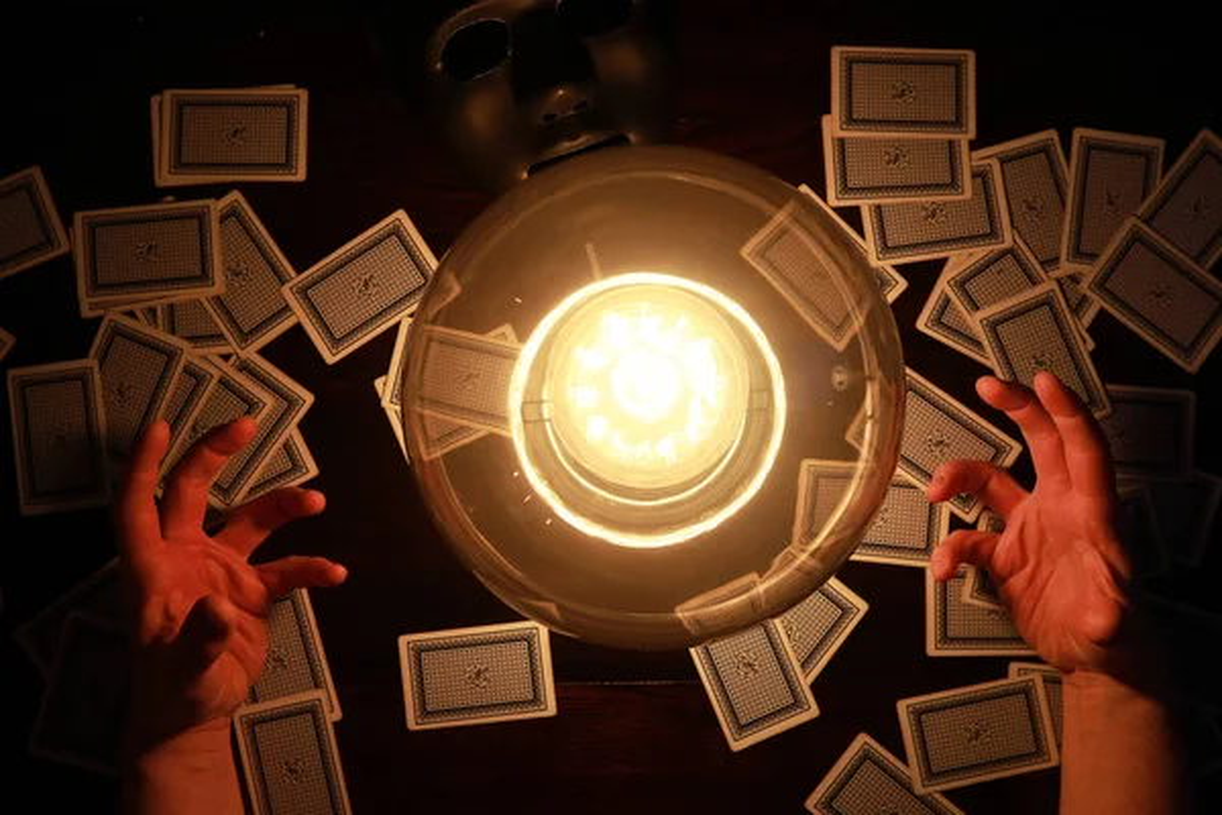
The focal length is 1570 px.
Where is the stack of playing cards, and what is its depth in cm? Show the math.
Pixel: (229, 135)
Edge pixels: (153, 141), (306, 131)
Span in the image = √((306 − 153)² + (141 − 131)²) = 153 px
Physical span ≈ 9.1 cm
Depth = focal length × physical span / span in the image = 1570 × 9.1 / 153 = 93.4 cm
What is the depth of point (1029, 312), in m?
0.936
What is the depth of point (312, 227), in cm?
93.8
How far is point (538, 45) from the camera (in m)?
0.804
